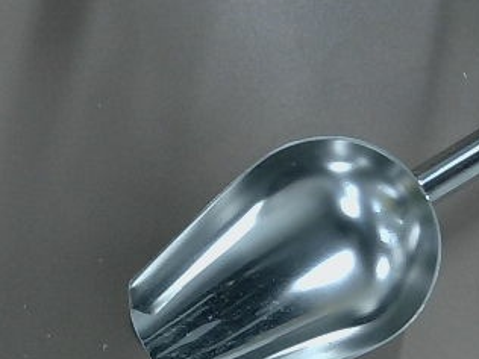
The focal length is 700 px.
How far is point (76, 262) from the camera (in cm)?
34.3
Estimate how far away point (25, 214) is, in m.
0.345
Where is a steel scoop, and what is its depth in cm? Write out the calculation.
Pixel: (309, 262)
Edge pixels: (306, 139), (437, 272)
Apparent size = sqrt((437 - 306)^2 + (272 - 139)^2) = 187 px
True size: about 8.0 cm
Depth = focal length * true size / apparent size = 700 * 8.0 / 187 = 29.9 cm
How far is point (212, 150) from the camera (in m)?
0.347
